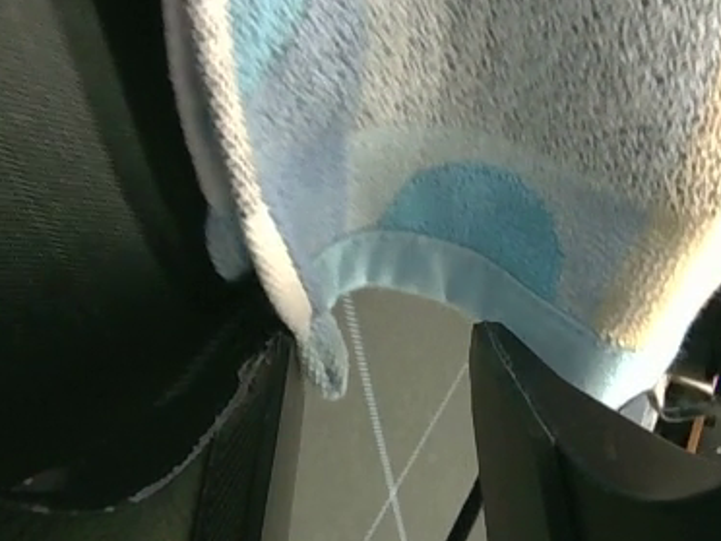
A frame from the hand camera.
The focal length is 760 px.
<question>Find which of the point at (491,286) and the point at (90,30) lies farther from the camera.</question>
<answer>the point at (491,286)</answer>
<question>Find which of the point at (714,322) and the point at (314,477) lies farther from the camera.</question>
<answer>the point at (714,322)</answer>
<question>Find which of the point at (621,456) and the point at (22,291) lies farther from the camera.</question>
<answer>the point at (22,291)</answer>
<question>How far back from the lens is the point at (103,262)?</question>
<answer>11.1cm</answer>
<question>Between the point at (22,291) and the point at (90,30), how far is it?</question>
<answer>3.5cm</answer>
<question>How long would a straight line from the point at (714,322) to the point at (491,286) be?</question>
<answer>29.9cm</answer>
